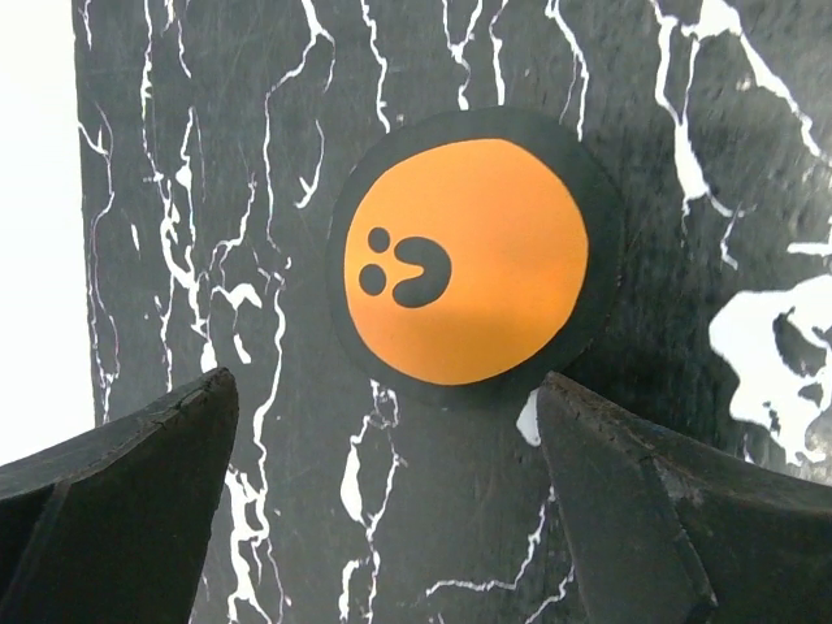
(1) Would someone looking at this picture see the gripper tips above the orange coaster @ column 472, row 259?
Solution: No.
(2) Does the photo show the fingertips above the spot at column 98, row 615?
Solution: Yes.
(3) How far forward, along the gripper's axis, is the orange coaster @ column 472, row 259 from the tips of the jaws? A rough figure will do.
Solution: 3cm forward.
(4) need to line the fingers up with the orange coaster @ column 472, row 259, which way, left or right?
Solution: Easy: right.
